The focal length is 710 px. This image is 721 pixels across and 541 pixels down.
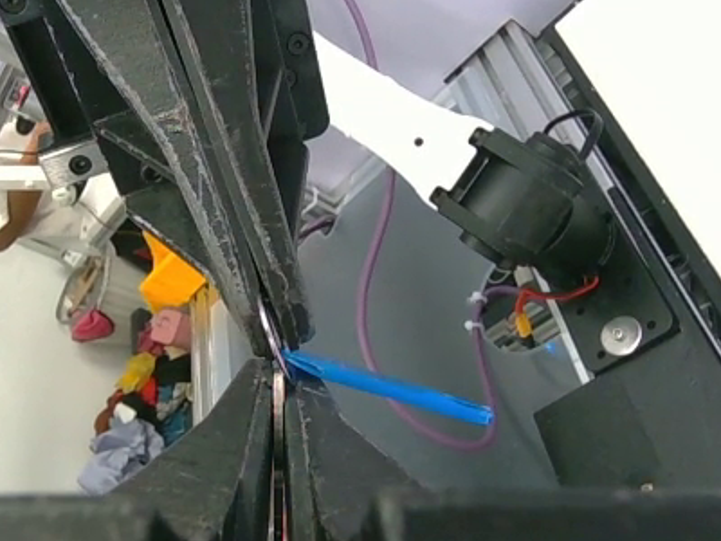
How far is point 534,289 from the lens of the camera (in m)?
0.590

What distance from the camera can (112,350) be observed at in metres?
2.771

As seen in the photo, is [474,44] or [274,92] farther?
[474,44]

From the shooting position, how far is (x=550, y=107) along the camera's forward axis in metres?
0.667

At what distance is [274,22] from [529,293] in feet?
1.410

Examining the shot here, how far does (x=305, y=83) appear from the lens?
191 millimetres

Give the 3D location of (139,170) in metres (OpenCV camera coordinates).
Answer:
(-0.057, -0.026, 0.180)

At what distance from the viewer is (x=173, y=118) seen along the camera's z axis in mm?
133

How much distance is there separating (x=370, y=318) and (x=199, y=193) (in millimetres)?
610

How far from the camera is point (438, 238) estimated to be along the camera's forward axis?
2.326 feet

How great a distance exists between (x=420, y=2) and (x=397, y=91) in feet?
0.891

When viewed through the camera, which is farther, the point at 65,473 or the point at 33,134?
the point at 65,473

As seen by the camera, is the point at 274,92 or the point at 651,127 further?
the point at 651,127

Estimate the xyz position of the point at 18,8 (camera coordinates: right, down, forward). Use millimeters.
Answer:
(-78, -60, 156)

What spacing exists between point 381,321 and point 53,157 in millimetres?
560

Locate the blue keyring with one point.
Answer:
(384, 383)

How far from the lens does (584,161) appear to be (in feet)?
1.887

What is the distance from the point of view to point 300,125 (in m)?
0.193
